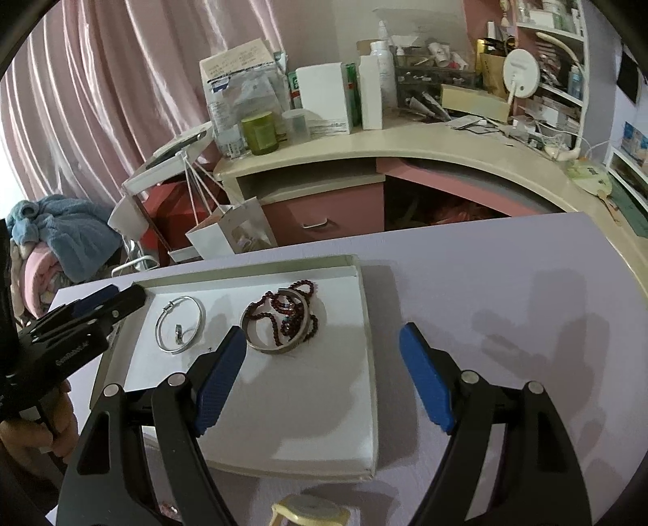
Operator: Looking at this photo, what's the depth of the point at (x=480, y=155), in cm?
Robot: 42.0 cm
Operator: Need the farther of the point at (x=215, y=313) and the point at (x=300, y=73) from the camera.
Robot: the point at (x=300, y=73)
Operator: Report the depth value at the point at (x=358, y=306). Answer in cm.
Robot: 22.0 cm
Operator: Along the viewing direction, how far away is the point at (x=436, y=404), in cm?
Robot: 6.8 cm
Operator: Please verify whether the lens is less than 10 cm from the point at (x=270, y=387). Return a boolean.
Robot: false
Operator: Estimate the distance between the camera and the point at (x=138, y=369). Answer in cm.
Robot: 20.6 cm
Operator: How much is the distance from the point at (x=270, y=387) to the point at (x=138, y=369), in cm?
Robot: 16.8 cm
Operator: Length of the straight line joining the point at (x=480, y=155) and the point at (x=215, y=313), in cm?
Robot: 55.8 cm
